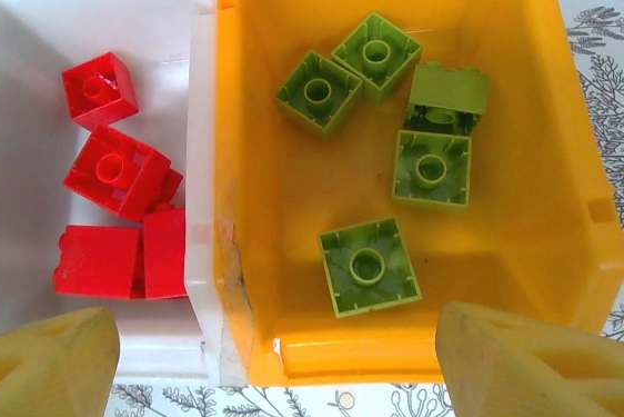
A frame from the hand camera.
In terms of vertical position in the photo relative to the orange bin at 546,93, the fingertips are further down.
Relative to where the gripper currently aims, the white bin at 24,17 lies 4.8 inches left and 1.8 inches up.
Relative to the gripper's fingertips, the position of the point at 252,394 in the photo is lower.
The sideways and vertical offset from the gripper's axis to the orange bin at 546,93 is 3.5 inches right and 1.3 inches up.
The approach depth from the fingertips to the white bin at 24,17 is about 6.0 inches.
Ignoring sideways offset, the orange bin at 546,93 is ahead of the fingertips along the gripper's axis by 2.6 inches.
